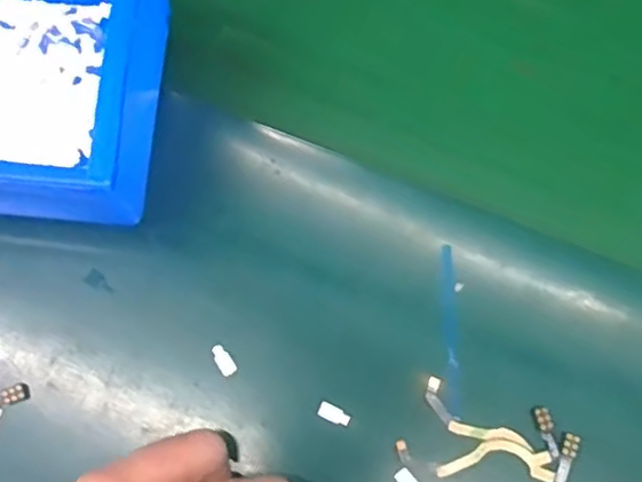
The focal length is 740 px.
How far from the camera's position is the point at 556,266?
10.57 inches

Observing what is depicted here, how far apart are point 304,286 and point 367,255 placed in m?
0.03

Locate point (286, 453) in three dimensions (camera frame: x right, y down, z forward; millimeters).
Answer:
(-12, 72, 249)

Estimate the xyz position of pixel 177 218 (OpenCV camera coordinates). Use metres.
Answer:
(-0.053, -0.008, 0.269)

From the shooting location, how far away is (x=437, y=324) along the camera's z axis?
0.26 m

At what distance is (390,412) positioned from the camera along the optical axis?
251mm

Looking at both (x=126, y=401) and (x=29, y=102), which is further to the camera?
(x=29, y=102)

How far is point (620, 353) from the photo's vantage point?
25.7cm

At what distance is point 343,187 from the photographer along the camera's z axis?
0.27 m

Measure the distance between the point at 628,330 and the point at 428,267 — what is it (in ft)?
0.23

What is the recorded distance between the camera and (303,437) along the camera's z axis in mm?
250

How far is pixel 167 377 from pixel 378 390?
7.3cm

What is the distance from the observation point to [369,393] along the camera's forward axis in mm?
253

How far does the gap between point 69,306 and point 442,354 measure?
133 mm

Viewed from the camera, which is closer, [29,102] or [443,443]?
[443,443]

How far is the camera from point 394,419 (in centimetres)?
25.0

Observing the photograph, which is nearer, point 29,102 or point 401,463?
point 401,463

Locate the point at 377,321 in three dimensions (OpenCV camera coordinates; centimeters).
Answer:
(2.0, 2.8, 25.9)

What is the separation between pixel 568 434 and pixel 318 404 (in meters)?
0.08

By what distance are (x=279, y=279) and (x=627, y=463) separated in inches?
5.18

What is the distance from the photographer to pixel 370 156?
31.6 centimetres
